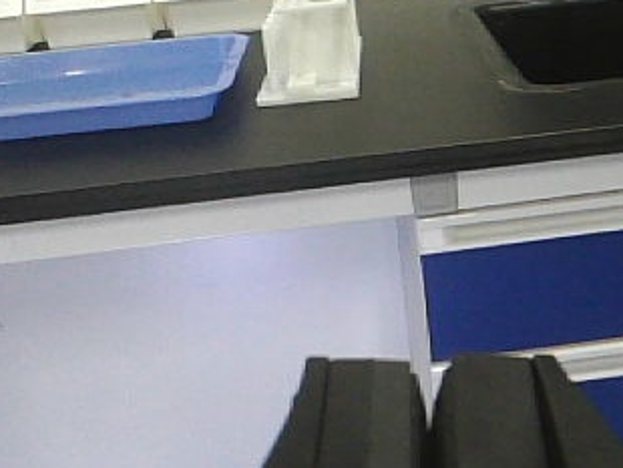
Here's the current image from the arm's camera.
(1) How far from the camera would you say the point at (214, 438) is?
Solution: I'd say 1.36 meters.
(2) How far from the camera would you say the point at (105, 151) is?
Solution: I'd say 0.89 meters.
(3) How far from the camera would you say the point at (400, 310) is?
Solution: I'd say 1.29 meters.
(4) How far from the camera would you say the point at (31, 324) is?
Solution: I'd say 1.29 meters.
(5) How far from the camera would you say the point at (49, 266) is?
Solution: I'd say 1.27 meters.
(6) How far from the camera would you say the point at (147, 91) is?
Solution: I'd say 1.11 meters.
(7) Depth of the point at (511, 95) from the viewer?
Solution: Looks like 0.90 meters.
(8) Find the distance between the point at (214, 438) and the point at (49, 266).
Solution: Around 0.31 meters, point to point.
